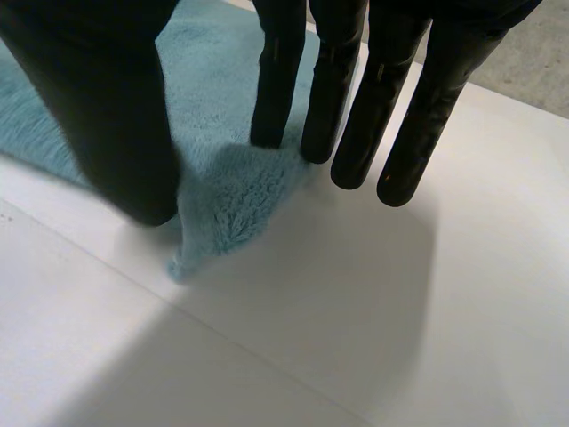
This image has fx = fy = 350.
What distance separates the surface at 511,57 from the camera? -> Around 47.2 cm.
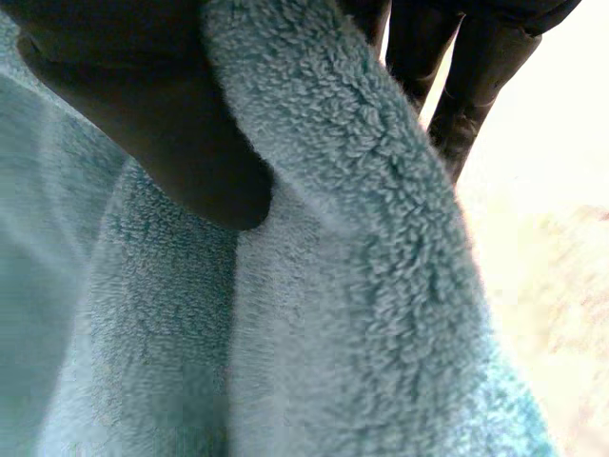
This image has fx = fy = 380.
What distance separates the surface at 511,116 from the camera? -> Around 57.5 cm.
